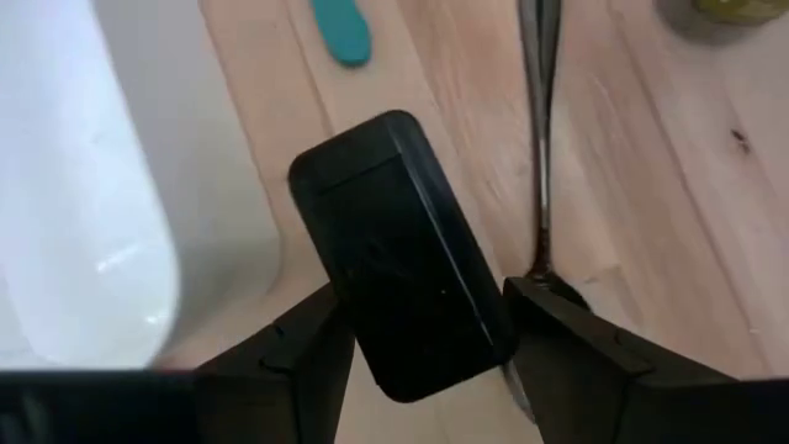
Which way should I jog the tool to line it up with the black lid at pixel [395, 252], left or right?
left
